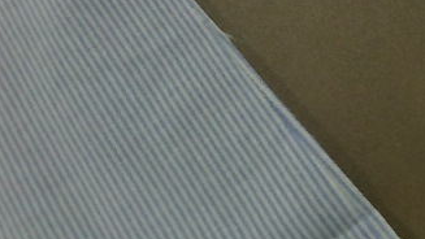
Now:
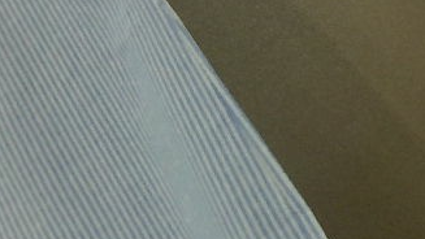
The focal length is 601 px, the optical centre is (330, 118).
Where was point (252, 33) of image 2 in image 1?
[264, 45]
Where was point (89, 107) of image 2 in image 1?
[81, 128]
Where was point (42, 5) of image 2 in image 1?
[32, 14]
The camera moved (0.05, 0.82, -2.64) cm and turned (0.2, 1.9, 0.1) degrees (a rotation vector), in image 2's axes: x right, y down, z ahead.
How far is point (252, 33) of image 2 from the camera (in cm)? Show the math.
Match in image 1: (264, 45)
Lens distortion: small
With the camera's turn undone = (264, 45) rotated by (-0.2, -1.9, -0.1) degrees = (244, 47)
Parallax in y = 47 - 33 = 14 px
Pixels from centre = 47 - 118 = -71 px
Depth = (focal length · move down - pixels from centre · move ahead) / parallax = (601 · 0.82 - (-71) · (-2.64)) / 14 = (492.82 - 187.44) / 14 = 305.38 / 14 = 21.8 cm
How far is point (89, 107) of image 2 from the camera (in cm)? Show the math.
Match in image 1: (81, 128)
Lens distortion: small
With the camera's turn undone = (81, 128) rotated by (-0.2, -1.9, -0.1) degrees = (57, 131)
Parallax in x = 57 - 89 = -32 px
Pixels from centre = 57 - 330 = -273 px
Depth = (focal length · move right - pixels from centre · move ahead) / parallax = (601 · 0.05 - (-273) · (-2.64)) / (-32) = (30.05 - 720.72) / (-32) = -690.67 / (-32) = 21.6 cm
